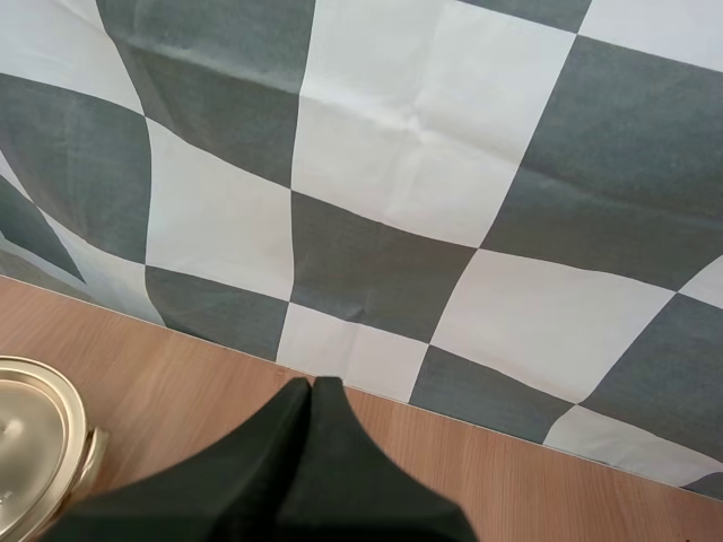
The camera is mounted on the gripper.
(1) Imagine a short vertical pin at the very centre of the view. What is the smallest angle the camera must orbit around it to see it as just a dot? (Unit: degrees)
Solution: 44 degrees.
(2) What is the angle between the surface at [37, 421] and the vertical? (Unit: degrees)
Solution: 88 degrees.
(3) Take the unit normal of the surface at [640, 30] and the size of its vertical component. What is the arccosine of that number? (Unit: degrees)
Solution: 73 degrees.
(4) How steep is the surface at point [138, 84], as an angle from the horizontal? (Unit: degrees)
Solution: 80 degrees.
